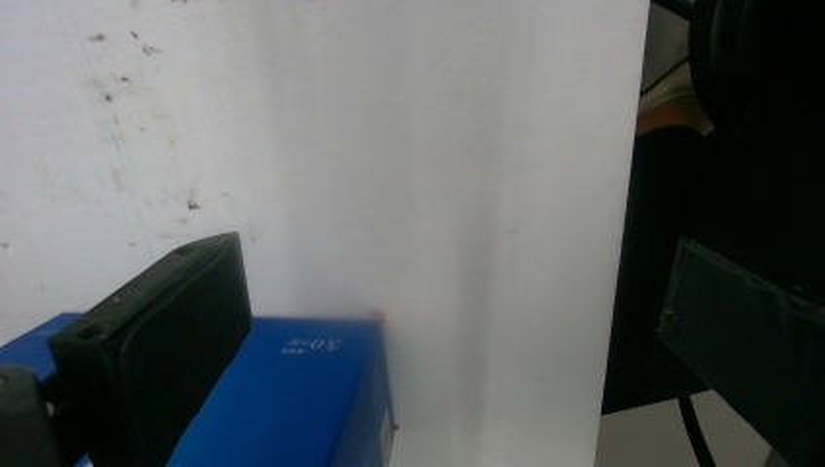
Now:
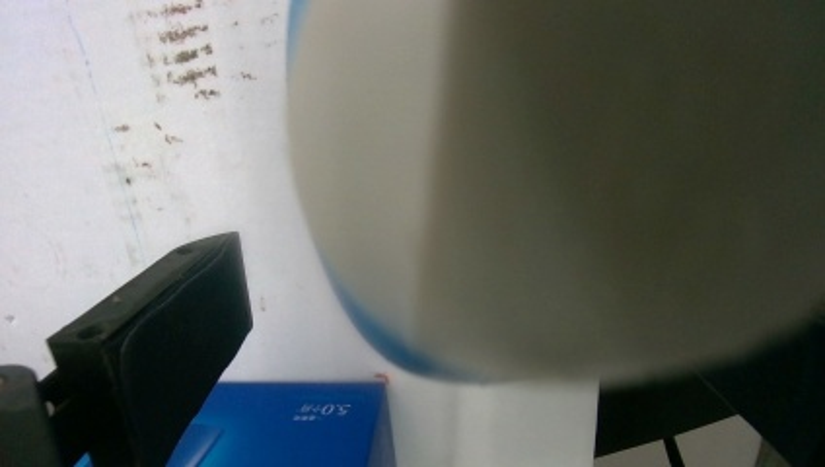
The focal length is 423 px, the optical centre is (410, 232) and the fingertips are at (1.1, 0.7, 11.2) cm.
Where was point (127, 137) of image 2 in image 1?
[103, 47]
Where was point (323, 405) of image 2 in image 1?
[313, 340]
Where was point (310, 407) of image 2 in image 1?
[299, 341]
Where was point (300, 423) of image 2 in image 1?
[287, 357]
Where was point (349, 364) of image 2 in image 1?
[342, 300]
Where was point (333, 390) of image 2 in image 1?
[325, 326]
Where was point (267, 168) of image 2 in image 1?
[252, 82]
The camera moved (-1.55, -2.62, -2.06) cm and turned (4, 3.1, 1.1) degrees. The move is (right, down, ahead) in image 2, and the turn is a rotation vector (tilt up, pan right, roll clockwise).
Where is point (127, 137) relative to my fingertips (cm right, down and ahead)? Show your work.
Match in image 1: (103, 47)
Lens distortion: small
Without the rotation = (103, 47) rotated by (-4, -3.1, -1.1) degrees = (73, 80)
Shift in y = 80 - 137 = -57 px
Pixels from centre = 80 - 232 = -152 px
Depth = (focal length * move down - pixels from centre * move ahead) / shift = (423 * (-2.62) - (-152) * (-2.06)) / (-57) = (-1108.26 - 313.12) / (-57) = -1421.38 / (-57) = 24.9 cm
Right of the camera: about -16.9 cm
Down from the camera: about -5.7 cm
From the fingertips = (right, down, depth) - fingertips = (-16.9, -5.7, 24.9) - (1.1, 0.7, 11.2) = (-18.0, -6.4, 13.7) cm
Between the fingers? no
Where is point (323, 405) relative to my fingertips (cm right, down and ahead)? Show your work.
Match in image 1: (313, 340)
Lens distortion: small
Without the rotation = (313, 340) rotated by (-4, -3.1, -1.1) degrees = (289, 376)
Shift in x = 289 - 323 = -34 px
Pixels from centre = 289 - 410 = -121 px
Depth = (focal length * move right - pixels from centre * move ahead) / shift = (423 * (-1.55) - (-121) * (-2.06)) / (-34) = (-655.65 - 249.26) / (-34) = -904.91 / (-34) = 26.6 cm
Right of the camera = (x - centre x) * depth / focal length = (323 - 410) * 26.6 / 423 = -5.5 cm
Down from the camera = (y - centre y) * depth / focal length = (405 - 232) * 26.6 / 423 = 10.9 cm
From the fingertips = (right, down, depth) - fingertips = (-5.5, 10.9, 26.6) - (1.1, 0.7, 11.2) = (-6.6, 10.2, 15.4) cm
Between the fingers? no
